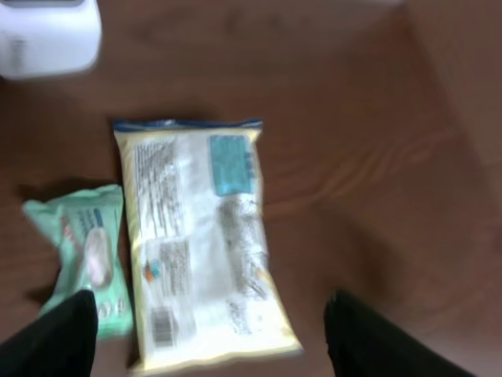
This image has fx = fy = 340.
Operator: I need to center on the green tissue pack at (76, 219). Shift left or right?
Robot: Left.
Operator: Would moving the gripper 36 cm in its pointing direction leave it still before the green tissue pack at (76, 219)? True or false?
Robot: False.
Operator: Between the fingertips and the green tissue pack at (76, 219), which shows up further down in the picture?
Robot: The fingertips.
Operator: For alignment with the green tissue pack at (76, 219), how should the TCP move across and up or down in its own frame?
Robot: Left by 9.9 cm and down by 6.1 cm.
